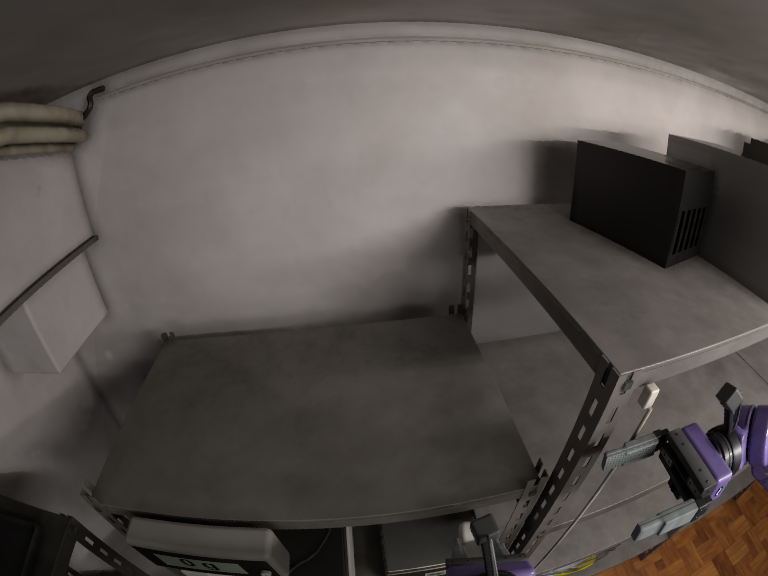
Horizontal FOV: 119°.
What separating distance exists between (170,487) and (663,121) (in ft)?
4.954

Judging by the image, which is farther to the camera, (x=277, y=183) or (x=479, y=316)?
(x=479, y=316)

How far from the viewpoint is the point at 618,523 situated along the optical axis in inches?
32.12

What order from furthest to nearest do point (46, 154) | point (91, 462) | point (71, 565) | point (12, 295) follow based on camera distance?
point (91, 462), point (71, 565), point (46, 154), point (12, 295)

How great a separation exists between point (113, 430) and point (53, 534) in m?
0.942

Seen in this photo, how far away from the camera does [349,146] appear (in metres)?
0.808

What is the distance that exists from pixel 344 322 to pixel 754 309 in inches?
38.34

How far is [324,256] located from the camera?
3.072ft

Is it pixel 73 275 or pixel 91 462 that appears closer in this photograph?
pixel 73 275

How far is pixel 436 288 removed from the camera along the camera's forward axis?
101.8 centimetres

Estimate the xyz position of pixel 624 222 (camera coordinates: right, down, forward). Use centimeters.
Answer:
(45.9, -12.5, 59.8)

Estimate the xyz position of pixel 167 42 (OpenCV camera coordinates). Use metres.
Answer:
(-0.413, -0.469, 0.514)

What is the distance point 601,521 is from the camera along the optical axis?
2.751 feet

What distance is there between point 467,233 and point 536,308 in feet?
1.383

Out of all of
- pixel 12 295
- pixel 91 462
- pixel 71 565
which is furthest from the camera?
pixel 91 462

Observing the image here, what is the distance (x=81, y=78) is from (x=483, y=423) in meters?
1.099

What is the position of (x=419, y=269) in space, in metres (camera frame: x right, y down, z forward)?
(0.094, -0.049, 0.984)

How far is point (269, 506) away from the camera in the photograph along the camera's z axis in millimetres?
483

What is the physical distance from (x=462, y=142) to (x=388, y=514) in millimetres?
786

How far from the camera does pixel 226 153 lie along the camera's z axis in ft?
2.552

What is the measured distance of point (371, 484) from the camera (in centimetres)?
52.0

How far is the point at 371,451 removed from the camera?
1.891ft

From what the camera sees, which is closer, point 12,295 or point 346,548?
point 12,295
